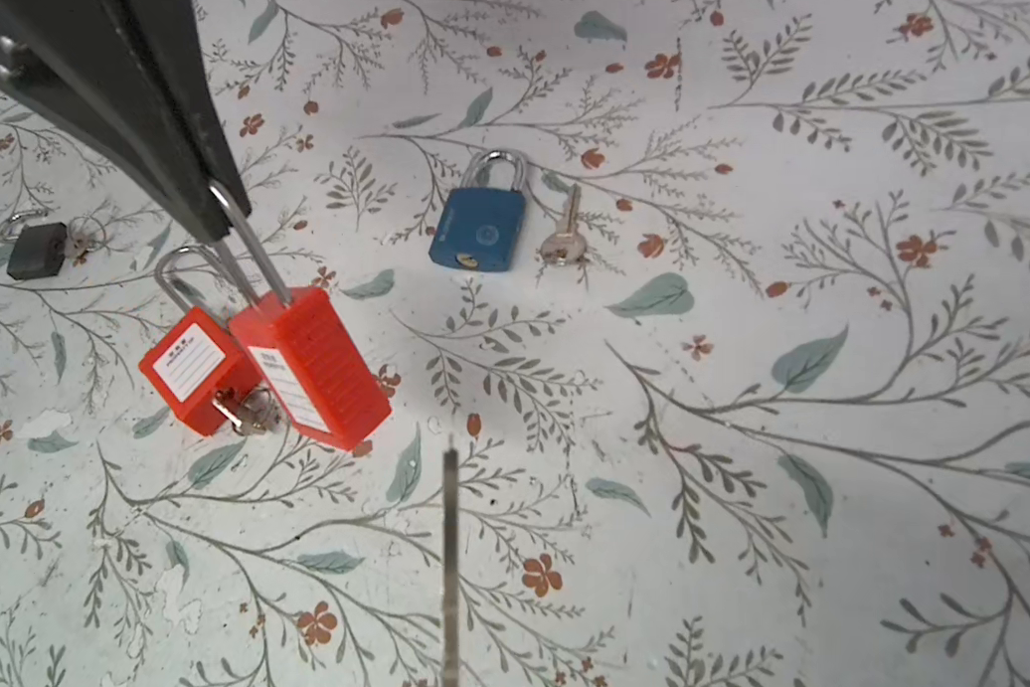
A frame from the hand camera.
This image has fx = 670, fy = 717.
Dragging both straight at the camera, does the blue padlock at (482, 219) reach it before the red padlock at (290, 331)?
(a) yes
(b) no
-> b
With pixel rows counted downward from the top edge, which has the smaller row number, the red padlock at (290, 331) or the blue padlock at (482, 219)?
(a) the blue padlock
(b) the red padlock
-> a
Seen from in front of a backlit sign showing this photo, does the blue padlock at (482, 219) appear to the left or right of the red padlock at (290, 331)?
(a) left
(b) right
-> b
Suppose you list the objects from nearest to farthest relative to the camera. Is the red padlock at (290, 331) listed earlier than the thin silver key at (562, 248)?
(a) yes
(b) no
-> a
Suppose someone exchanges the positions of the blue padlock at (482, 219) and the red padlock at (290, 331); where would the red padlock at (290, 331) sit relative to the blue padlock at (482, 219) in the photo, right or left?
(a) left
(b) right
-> b
